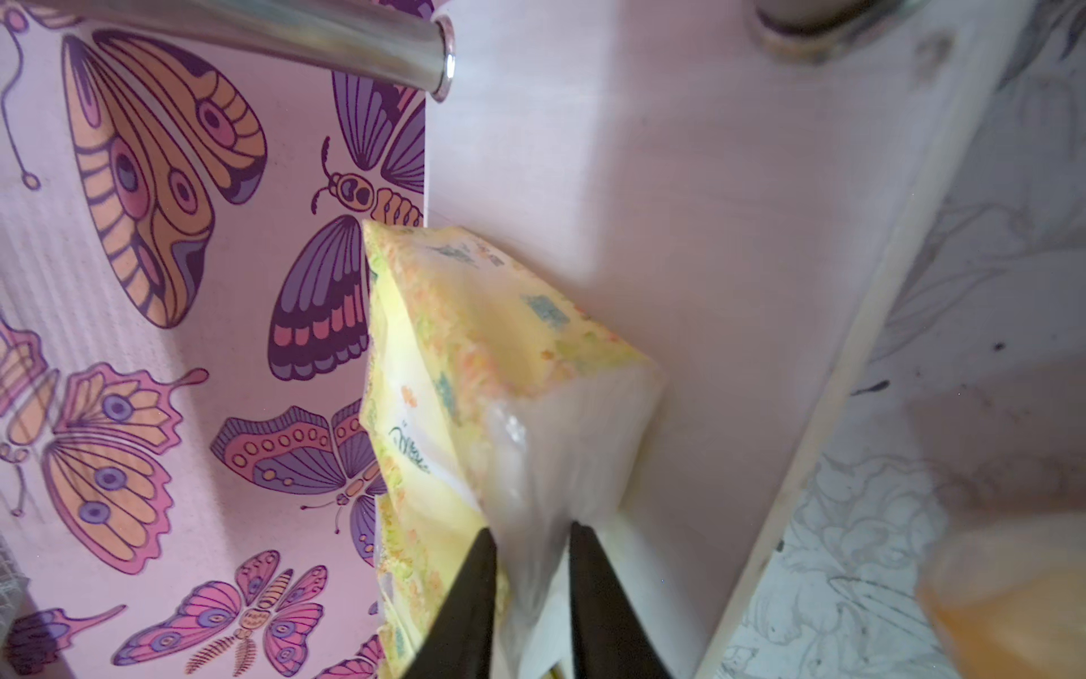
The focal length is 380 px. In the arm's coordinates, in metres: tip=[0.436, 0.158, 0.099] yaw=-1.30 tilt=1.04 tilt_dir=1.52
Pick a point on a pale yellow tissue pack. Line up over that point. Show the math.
Pale yellow tissue pack: pixel (499, 353)
Spot straight below the gripper: (614, 514)
Error right in the picture ≈ -0.002 m
Error up in the picture ≈ 0.048 m
Picture right, in the arm's axes = (cos(yaw), sin(yaw)) = (cos(-1.30), sin(-1.30)) = (0.267, -0.964)
Picture up, in the arm's axes = (-sin(yaw), cos(yaw)) = (0.964, 0.267)
Move = error right × picture right + error up × picture up = -0.002 × (0.267, -0.964) + 0.048 × (0.964, 0.267) = (0.046, 0.015) m
Target = tip + move = (0.436, 0.158) + (0.046, 0.015) = (0.482, 0.173) m
Length of the move = √(0.046² + 0.015²) = 0.048 m
Already lined up (within 0.02 m)? 0.048 ≥ 0.02, so no
